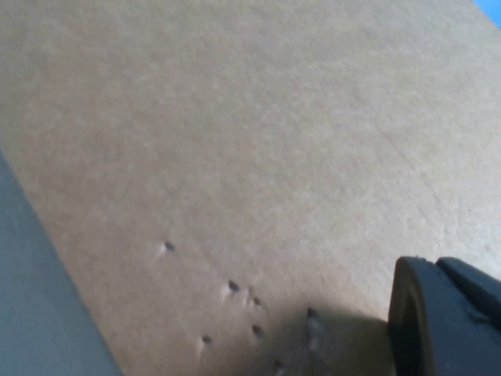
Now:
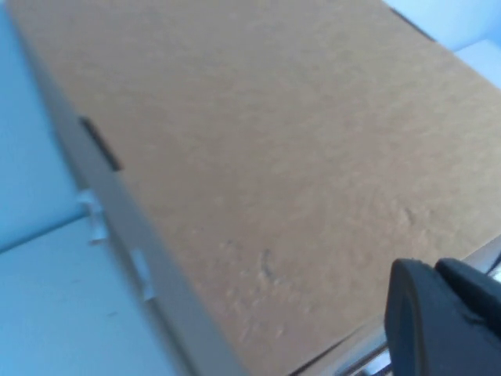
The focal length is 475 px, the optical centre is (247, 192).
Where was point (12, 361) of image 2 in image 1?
out of view
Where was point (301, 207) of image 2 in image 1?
[361, 211]
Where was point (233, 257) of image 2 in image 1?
[249, 315]
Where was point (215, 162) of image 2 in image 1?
[196, 93]
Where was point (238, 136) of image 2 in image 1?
[235, 53]
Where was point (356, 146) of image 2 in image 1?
[419, 116]
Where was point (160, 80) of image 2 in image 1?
out of view
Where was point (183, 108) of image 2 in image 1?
out of view
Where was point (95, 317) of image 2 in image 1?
out of view
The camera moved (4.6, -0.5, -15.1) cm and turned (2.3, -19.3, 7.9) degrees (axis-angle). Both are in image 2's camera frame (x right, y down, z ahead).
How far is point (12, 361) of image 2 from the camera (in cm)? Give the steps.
Match in image 1: out of view, so can't triangulate
Depth ≈ 50.6 cm
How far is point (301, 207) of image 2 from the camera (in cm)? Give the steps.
Match in image 1: (361, 211)
Lens distortion: small
Corrected for the turn = (361, 211) rotated by (-2.3, 19.3, -7.9) degrees = (556, 204)
Shift in x = 556 - 301 = 255 px
Pixels from centre = 556 - 247 = 309 px
Depth = (focal length × move right - pixels from centre × move ahead) / shift = (475 × 4.6 - 309 × (-15.1)) / 255 = (2185 - (-4665.9)) / 255 = 6850.9 / 255 = 26.9 cm
